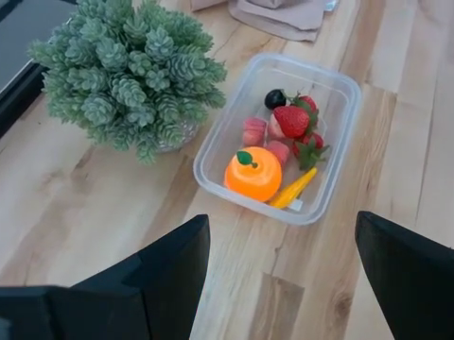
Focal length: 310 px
The real width of the strawberry at column 291, row 116 is roughly 0.03 m.
The real width of the tupperware at column 274, row 71 is roughly 0.13 m.
From the camera's viewpoint, the closer of the strawberry at column 291, row 116 and the tupperware at column 274, row 71 is the strawberry.
